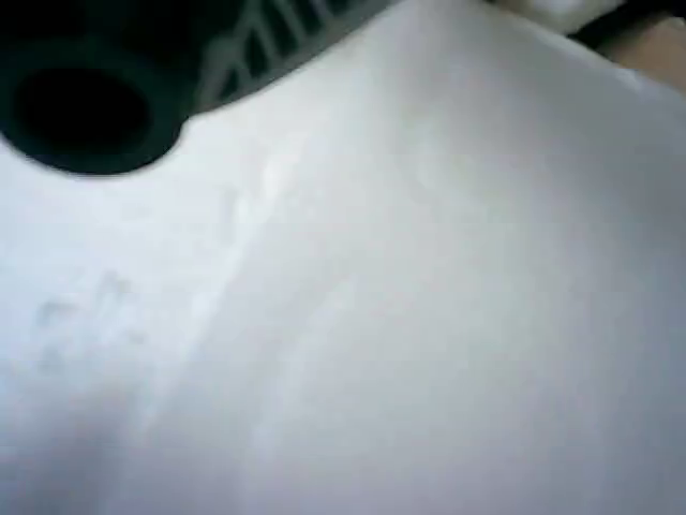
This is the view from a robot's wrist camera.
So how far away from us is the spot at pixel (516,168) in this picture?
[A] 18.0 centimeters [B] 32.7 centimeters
[A] 18.0 centimeters
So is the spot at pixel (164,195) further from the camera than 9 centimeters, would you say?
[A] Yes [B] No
[A] Yes
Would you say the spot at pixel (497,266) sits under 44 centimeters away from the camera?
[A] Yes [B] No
[A] Yes
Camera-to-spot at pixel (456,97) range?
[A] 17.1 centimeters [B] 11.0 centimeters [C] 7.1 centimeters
[A] 17.1 centimeters
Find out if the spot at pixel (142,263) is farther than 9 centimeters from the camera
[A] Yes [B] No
[A] Yes
